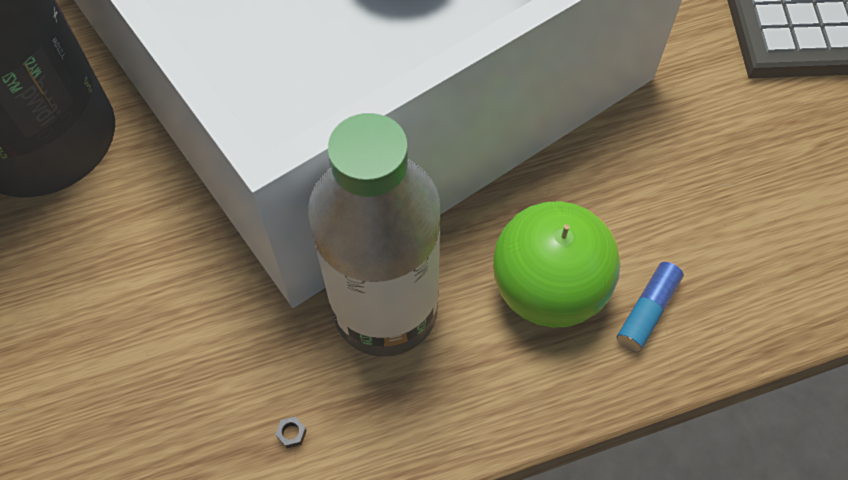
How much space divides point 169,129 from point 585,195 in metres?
0.24

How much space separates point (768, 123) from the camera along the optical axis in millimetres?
520

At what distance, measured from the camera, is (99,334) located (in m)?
0.46

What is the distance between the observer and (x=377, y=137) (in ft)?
1.09

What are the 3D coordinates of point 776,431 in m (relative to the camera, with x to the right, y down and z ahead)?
(0.545, 0.296, 1.353)

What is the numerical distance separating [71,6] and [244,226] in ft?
0.75

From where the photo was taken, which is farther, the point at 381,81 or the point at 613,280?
the point at 381,81

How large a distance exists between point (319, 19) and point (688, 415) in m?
0.32

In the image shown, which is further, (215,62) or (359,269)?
(215,62)

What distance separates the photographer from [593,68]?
1.548 feet

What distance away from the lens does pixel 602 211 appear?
492 millimetres

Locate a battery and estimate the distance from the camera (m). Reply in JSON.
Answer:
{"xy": [650, 306], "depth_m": 0.450}

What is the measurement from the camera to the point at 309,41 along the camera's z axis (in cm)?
54.7

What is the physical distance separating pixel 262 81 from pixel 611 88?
0.21 metres

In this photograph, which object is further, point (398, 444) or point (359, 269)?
point (398, 444)

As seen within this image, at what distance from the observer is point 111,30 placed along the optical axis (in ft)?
1.57

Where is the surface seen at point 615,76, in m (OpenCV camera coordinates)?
(0.109, -0.093, 0.498)

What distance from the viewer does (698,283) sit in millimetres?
471
